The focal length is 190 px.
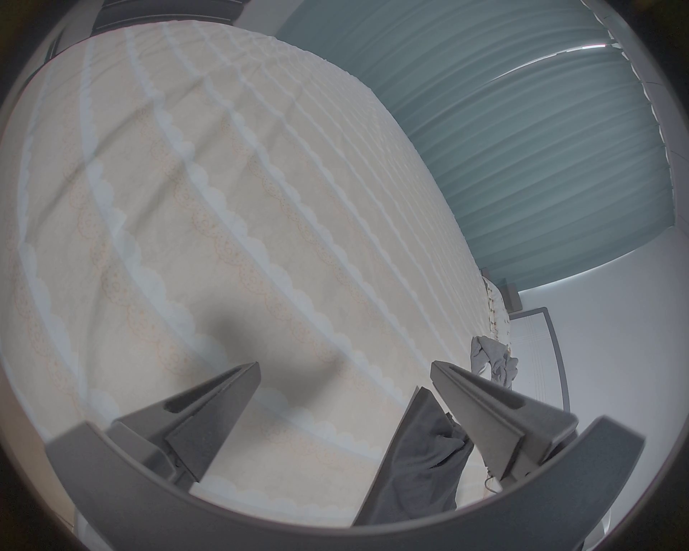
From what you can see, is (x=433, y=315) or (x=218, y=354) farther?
(x=433, y=315)

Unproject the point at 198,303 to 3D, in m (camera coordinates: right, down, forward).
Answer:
(-0.095, 0.018, 0.103)

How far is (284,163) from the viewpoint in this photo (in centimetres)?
18.8

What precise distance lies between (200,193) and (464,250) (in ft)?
3.64

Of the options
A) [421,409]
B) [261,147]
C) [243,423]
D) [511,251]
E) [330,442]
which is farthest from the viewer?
[511,251]

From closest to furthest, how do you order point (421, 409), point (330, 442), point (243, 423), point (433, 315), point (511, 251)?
1. point (243, 423)
2. point (330, 442)
3. point (421, 409)
4. point (433, 315)
5. point (511, 251)

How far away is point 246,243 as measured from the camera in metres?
0.14

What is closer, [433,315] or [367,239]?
[367,239]

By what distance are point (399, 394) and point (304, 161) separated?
321 millimetres

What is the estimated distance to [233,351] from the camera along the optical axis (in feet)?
0.36

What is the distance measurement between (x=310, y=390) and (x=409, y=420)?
158 mm

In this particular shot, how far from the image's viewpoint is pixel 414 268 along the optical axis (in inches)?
13.18

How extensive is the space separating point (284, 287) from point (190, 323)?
2.98 inches

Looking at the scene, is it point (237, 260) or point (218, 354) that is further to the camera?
point (237, 260)

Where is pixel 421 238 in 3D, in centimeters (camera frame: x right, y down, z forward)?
(18.6, -8.9, 41.6)

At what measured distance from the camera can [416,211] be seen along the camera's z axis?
0.46 metres

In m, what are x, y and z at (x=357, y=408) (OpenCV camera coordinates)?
(0.014, 0.132, 0.161)

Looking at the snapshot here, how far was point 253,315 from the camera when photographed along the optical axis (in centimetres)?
12.7

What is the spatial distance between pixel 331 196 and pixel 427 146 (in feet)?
4.44

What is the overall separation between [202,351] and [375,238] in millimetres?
245

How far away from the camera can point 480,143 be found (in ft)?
2.99

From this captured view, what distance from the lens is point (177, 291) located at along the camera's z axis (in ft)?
0.31

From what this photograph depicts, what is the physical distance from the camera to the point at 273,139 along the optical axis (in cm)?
18.5
